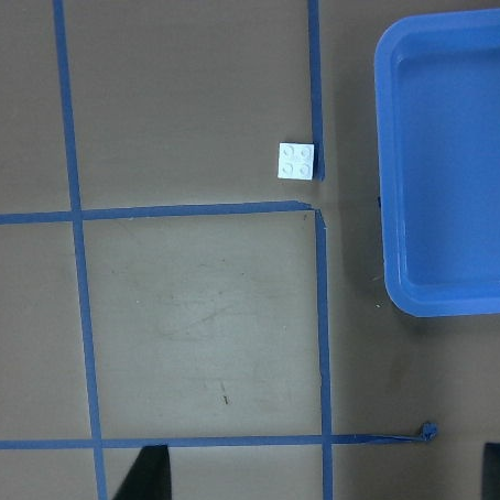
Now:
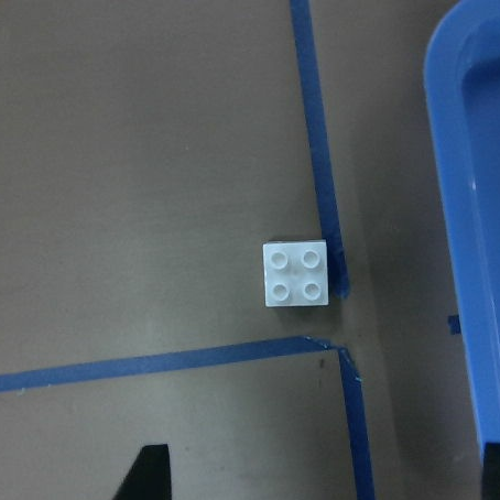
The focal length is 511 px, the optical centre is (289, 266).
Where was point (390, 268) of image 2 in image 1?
[348, 166]
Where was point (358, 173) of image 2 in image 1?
[336, 110]
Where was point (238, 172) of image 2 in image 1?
[269, 103]
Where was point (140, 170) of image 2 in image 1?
[213, 96]
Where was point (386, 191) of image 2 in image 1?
[350, 122]
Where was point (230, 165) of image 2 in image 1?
[265, 99]
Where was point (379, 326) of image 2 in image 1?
[339, 198]
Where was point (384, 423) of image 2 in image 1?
[337, 254]
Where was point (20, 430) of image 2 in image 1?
[128, 241]
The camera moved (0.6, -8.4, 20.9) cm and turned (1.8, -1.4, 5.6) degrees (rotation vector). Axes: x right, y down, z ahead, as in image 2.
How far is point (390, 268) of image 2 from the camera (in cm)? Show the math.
Same point in image 1: (348, 166)
Lens distortion: small
Corrected for the turn = (348, 166) rotated by (-1.8, 1.4, -5.6) degrees = (351, 176)
Parallax in y = 176 - 268 = -92 px
Pixels from centre = 176 - 266 = -90 px
Depth = (focal length · move down - pixels from centre · move ahead) / parallax = (511 · (-8.4) - (-90) · 20.9) / (-92) = (-4292.4 - (-1881)) / (-92) = -2411.4 / (-92) = 26.2 cm
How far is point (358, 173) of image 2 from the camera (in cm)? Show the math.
Same point in image 1: (336, 110)
Lens distortion: small
Corrected for the turn = (336, 110) rotated by (-1.8, 1.4, -5.6) degrees = (334, 123)
Parallax in y = 123 - 173 = -50 px
Pixels from centre = 123 - 266 = -143 px
Depth = (focal length · move down - pixels from centre · move ahead) / parallax = (511 · (-8.4) - (-143) · 20.9) / (-50) = (-4292.4 - (-2988.7)) / (-50) = -1303.7 / (-50) = 26.1 cm
